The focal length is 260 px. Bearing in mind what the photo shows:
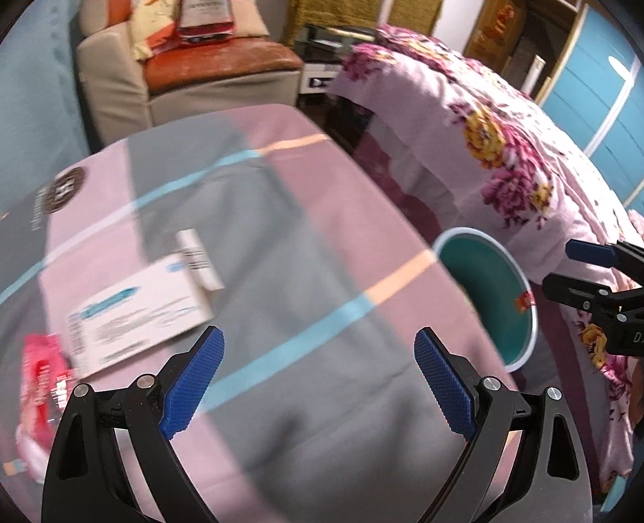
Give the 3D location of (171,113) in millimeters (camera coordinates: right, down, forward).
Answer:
(-570, -567, 728)

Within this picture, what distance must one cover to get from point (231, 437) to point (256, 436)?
0.018 m

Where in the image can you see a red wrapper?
(38, 378)

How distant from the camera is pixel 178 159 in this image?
250 millimetres

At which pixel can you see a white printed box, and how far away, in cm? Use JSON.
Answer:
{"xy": [137, 312], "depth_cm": 14.5}

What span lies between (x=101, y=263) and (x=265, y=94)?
3.270ft

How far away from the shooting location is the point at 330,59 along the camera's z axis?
1.120 meters

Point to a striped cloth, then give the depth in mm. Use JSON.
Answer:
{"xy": [324, 225], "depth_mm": 236}

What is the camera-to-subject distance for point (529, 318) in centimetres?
31.0

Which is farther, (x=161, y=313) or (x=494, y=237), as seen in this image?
(x=494, y=237)

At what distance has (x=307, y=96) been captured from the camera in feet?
4.094

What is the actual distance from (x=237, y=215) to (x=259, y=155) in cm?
9.5

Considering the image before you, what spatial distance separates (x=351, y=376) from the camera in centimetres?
17.2

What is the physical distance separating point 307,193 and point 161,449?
243 mm

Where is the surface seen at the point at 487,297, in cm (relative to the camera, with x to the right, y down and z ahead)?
(31.6, 6.8, 41.1)

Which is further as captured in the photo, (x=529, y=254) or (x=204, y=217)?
(x=529, y=254)

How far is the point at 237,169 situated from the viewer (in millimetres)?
253

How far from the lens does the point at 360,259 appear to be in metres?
0.226

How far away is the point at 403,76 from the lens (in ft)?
1.517

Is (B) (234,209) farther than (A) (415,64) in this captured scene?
No
